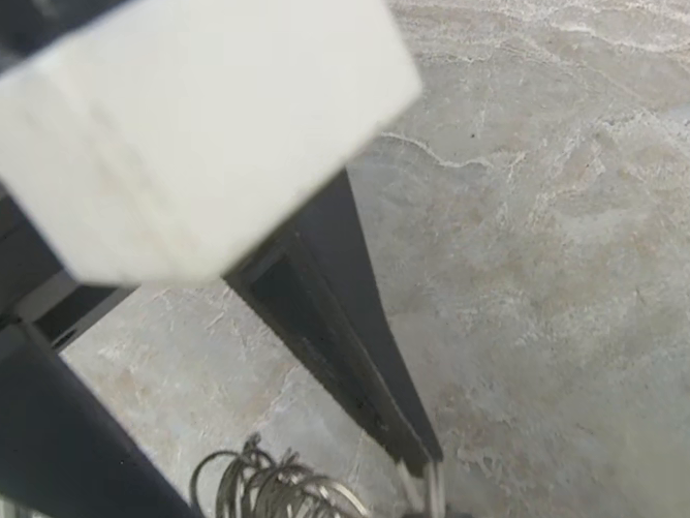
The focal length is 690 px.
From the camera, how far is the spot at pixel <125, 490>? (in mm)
Approximately 130 millimetres.
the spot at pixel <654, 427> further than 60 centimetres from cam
No.
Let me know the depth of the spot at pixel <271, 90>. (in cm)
Approximately 6 centimetres.
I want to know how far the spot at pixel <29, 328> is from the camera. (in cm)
Approximately 12 centimetres.
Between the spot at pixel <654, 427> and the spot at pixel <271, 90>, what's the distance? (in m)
Approximately 0.28 metres.
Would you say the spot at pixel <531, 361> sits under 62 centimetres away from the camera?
Yes.
